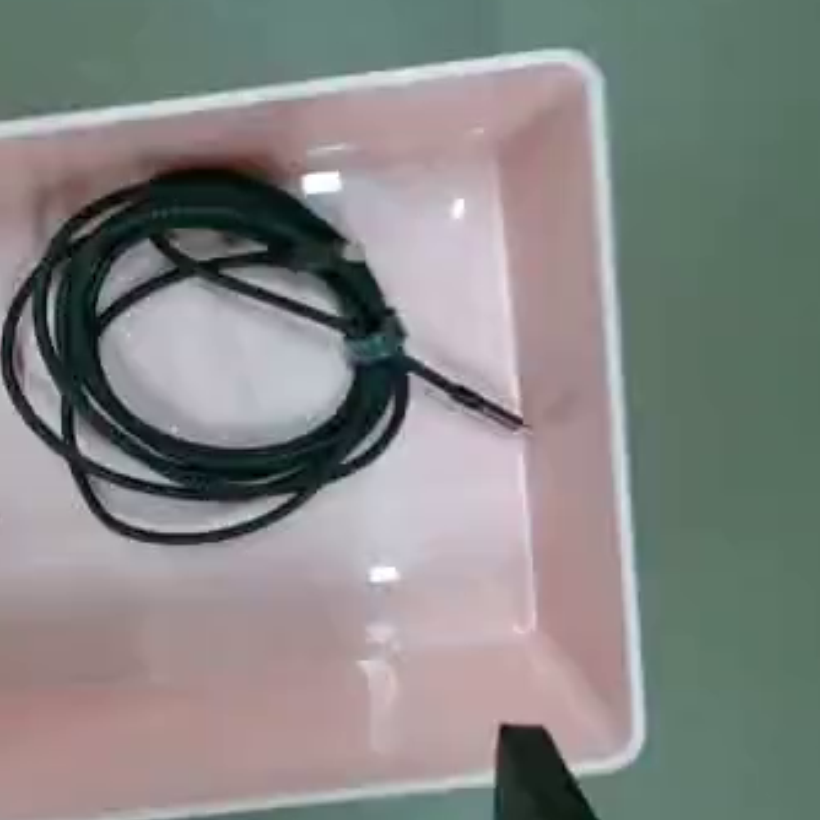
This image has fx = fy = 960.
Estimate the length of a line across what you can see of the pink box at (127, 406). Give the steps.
True span ≈ 24.2 cm
Endpoints: (95, 111), (172, 816)
Span in pixels = √((172 − 95)² + (816 − 111)²) = 709 px
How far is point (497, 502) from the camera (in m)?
0.418
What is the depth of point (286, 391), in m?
0.411
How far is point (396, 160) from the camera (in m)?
0.394
